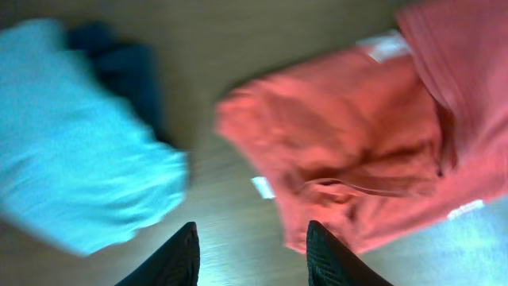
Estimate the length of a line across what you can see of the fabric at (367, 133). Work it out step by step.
Real size ≈ 21.2 cm
Opposite edges: (271, 185), (433, 99)
Size in the image = √((433 − 271)² + (185 − 99)²) = 183 px
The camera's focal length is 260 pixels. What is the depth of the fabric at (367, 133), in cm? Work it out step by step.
Depth = focal length × real size / size in the image = 260 × 21.2 / 183 = 30.1 cm
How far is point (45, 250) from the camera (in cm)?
44.9
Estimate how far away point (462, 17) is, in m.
0.264
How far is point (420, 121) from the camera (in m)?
0.287
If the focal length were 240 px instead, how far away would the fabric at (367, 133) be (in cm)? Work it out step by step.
Depth = focal length × real size / size in the image = 240 × 21.2 / 183 = 27.8 cm
